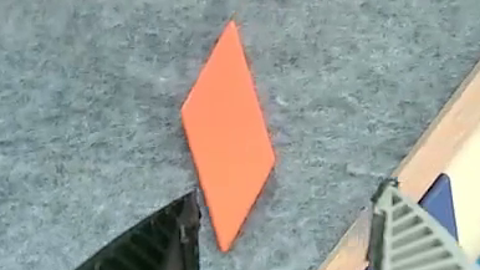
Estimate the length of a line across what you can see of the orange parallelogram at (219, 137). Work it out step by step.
Actual size ≈ 2.6 cm
Opposite edges: (189, 147), (266, 124)
Size in pixels = √((266 − 189)² + (147 − 124)²) = 80 px
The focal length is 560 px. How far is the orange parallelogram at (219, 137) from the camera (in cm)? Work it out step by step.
Depth = focal length × actual size / size in pixels = 560 × 2.6 / 80 = 18.2 cm
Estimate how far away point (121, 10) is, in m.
0.19
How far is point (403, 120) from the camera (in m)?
0.19
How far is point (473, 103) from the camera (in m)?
0.18
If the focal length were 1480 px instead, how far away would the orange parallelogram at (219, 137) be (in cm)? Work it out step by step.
Depth = focal length × actual size / size in pixels = 1480 × 2.6 / 80 = 48.1 cm
